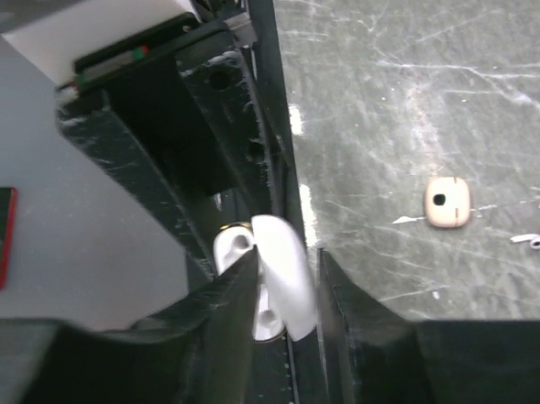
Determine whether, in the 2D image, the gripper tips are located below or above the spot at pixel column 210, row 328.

above

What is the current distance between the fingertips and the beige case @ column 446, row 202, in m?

0.275 m

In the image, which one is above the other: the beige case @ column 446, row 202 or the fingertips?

the beige case @ column 446, row 202

